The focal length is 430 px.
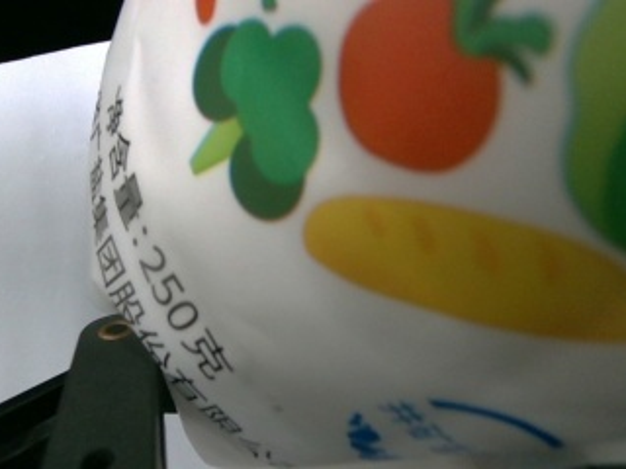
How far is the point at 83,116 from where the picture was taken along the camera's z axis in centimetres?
27.3

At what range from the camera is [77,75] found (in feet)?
1.026

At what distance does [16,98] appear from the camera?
287 mm

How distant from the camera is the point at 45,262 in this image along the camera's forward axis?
0.619 ft

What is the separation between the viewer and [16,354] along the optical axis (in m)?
0.157

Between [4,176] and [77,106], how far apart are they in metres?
0.079

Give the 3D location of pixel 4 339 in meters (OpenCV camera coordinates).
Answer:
(-0.125, 0.043, 0.161)

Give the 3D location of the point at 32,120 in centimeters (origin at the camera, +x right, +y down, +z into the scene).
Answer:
(-18.9, -7.7, 27.0)

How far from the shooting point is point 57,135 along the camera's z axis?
25.8 cm

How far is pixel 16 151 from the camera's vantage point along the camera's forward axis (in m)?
0.245

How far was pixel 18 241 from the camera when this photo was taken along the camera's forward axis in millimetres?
197

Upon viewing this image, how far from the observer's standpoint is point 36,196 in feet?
0.719

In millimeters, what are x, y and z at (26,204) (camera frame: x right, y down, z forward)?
(-154, -16, 215)
